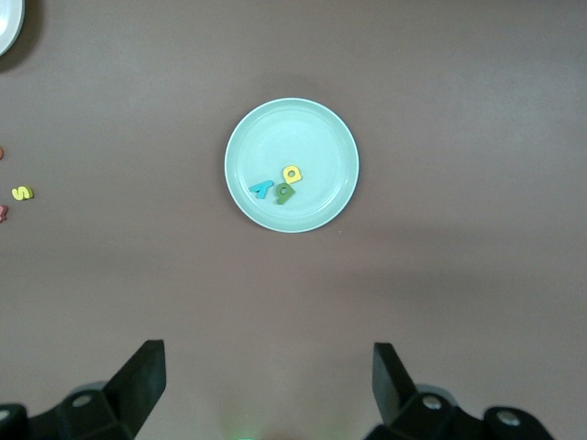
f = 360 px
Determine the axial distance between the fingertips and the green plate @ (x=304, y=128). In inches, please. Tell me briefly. Roughly 15.3 inches.
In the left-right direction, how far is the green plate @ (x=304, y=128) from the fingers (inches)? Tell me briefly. 1.1 inches to the right, more or less.
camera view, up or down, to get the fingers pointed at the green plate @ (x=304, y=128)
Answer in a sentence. The answer is up.
